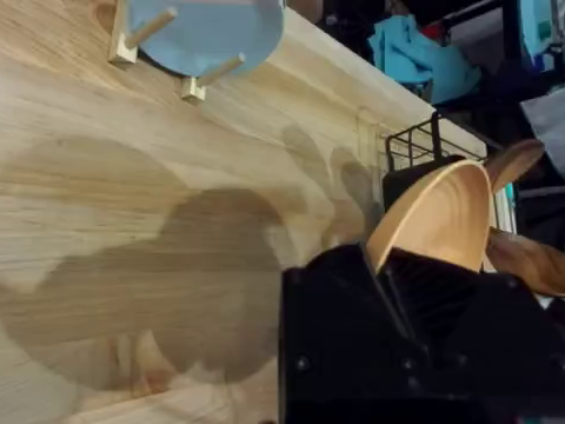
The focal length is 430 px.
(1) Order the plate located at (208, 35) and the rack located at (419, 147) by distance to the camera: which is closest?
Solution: the plate
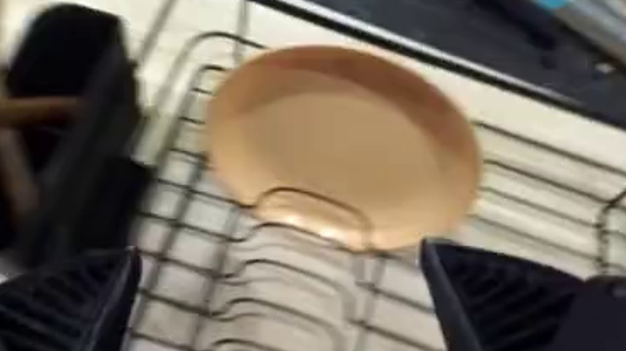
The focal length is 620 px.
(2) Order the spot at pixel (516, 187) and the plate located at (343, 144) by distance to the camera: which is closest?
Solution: the plate located at (343, 144)
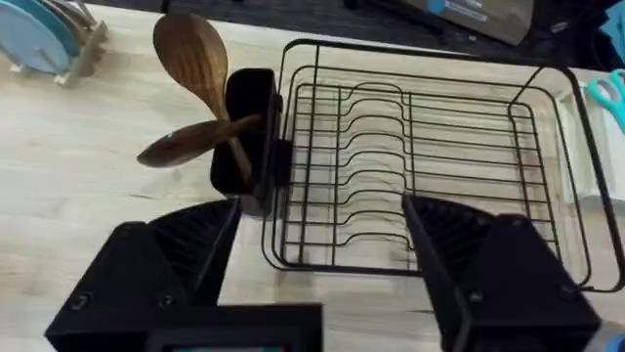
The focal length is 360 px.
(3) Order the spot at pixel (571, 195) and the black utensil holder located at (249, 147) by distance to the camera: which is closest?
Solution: the black utensil holder located at (249, 147)
